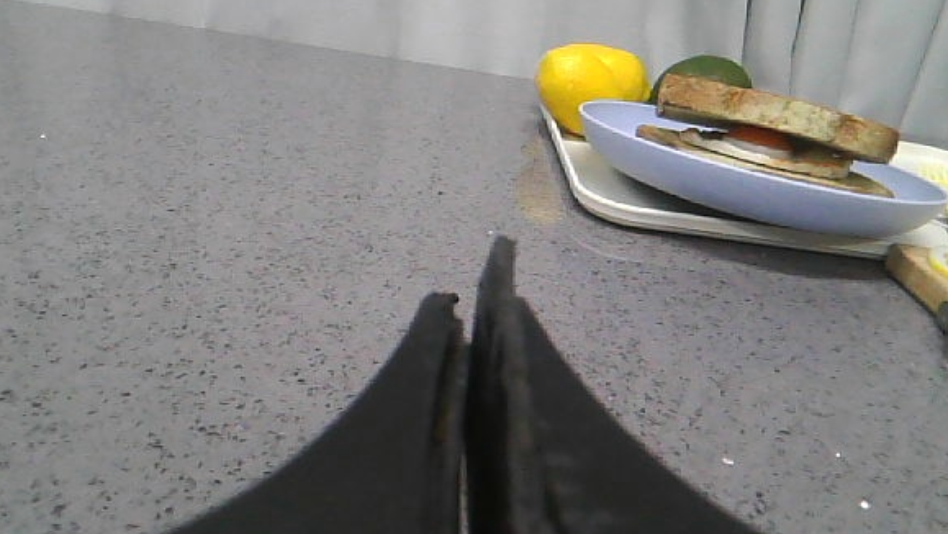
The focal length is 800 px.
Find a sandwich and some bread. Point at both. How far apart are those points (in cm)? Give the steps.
Sandwich: pixel (752, 128), depth ~ 47.9 cm
Bread: pixel (686, 99), depth ~ 47.0 cm
Offset in the image plane ~ 4.4 cm
Depth offset = 47.9 - 47.0 = 0.9 cm
Distance = sqrt(offset in the image plane**2 + depth offset**2) = sqrt(4.4**2 + 0.9**2) = 4.5 cm
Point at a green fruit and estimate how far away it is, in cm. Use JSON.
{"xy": [713, 66], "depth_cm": 65.3}
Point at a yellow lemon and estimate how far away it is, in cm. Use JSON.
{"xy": [577, 74], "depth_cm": 57.8}
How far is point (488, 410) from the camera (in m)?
0.097
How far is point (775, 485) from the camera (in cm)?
26.5
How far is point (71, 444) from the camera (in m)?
0.231
